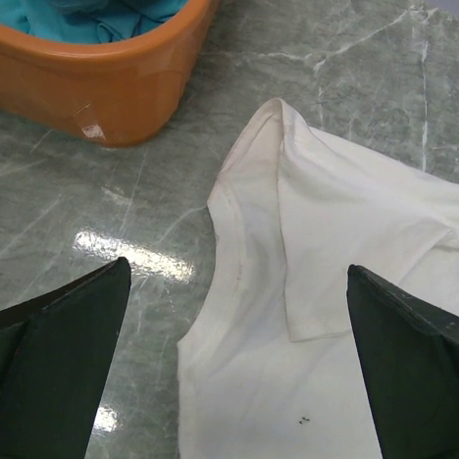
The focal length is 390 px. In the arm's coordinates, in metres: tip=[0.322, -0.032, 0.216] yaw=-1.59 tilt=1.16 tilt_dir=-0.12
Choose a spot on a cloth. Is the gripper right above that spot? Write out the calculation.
Cloth: at (307, 204)
Spot straight below the gripper: (192, 304)
Error right in the image ≈ 0.107 m
Error up in the image ≈ 0.100 m
Image right, in the arm's axes = (cos(yaw), sin(yaw)) = (cos(-1.59), sin(-1.59)) = (-0.019, -1.000)
Image up, in the arm's axes = (-sin(yaw), cos(yaw)) = (1.000, -0.019)
Move = error right * image right + error up * image up = 0.107 * (-0.019, -1.000) + 0.100 * (1.000, -0.019) = (0.098, -0.109) m
Target = tip + move = (0.322, -0.032) + (0.098, -0.109) = (0.420, -0.141) m
Distance to move = sqrt(0.098^2 + (-0.109)^2) = 0.147 m
Lined up (within 0.02 m)? 0.147 >= 0.02, so no
